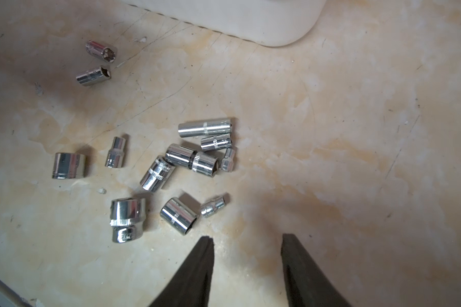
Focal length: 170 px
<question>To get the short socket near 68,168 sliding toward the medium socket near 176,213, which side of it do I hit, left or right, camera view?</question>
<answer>Left.</answer>
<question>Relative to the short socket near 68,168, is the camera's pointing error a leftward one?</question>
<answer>No.</answer>
